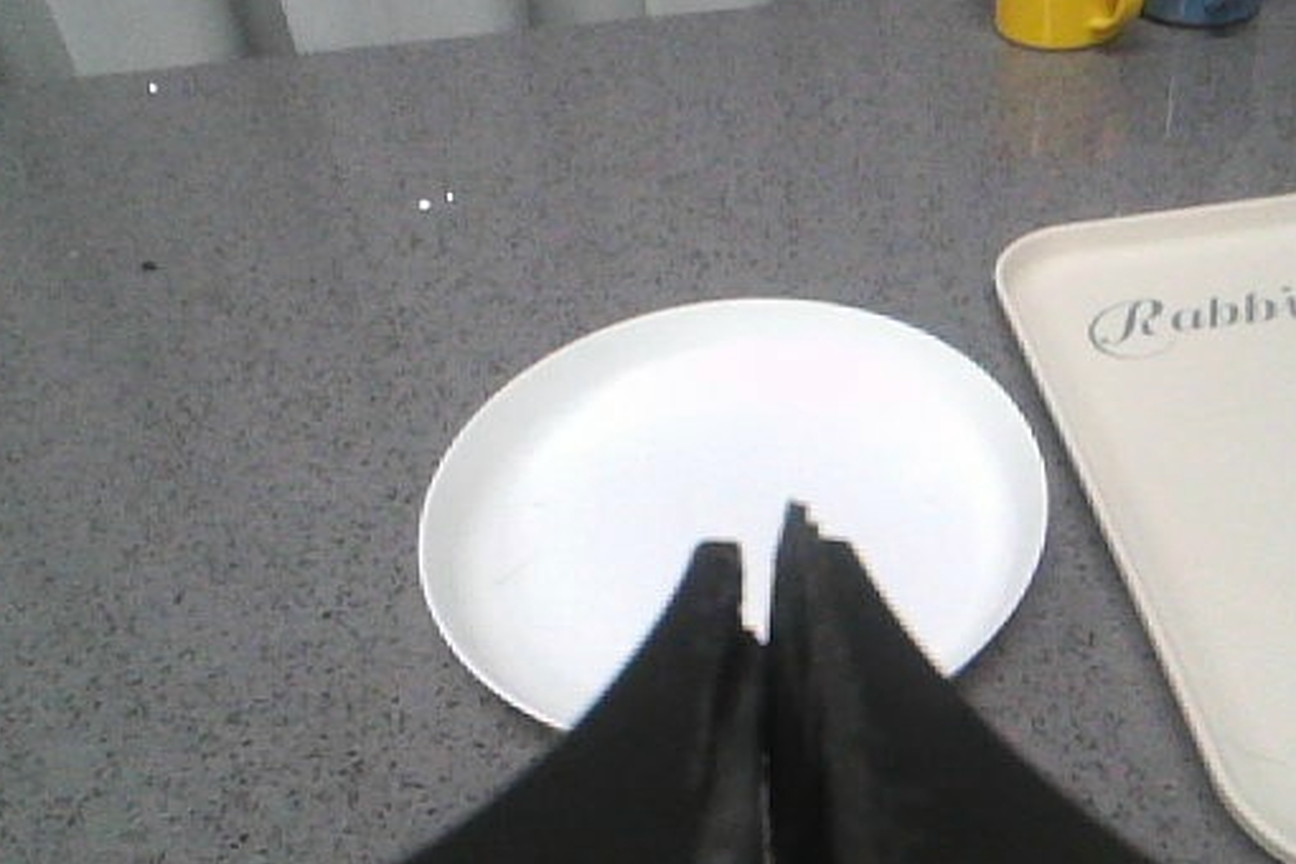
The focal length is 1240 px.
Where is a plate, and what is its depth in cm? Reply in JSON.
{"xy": [672, 428], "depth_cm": 42.8}
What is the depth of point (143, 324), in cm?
50.5
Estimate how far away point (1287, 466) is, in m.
0.379
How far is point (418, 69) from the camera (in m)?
0.682
